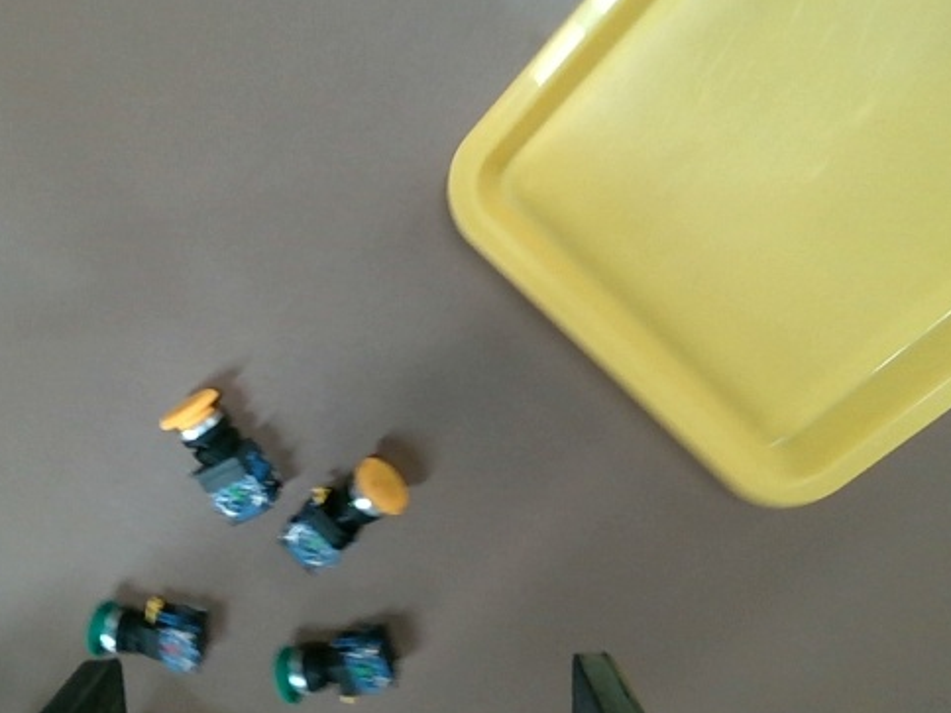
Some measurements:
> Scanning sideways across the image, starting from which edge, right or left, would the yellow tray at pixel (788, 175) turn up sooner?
right
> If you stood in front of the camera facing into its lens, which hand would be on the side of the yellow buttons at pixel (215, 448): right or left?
right
